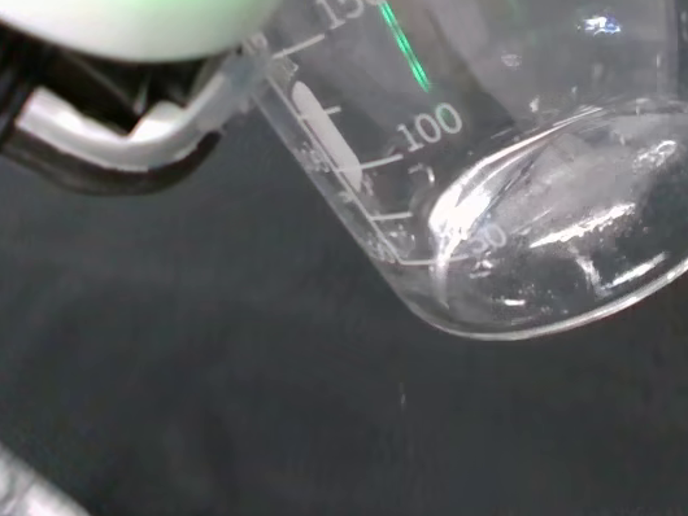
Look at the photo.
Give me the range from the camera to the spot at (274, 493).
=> 21 cm.
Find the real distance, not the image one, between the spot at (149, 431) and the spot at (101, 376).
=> 3 cm.
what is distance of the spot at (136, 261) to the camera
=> 30 cm.
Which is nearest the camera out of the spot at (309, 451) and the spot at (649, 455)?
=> The spot at (649, 455).
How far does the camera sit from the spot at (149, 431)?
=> 24 cm.
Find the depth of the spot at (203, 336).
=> 26 cm.
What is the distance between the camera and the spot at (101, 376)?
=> 27 cm.
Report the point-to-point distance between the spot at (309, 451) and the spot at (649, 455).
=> 9 cm.
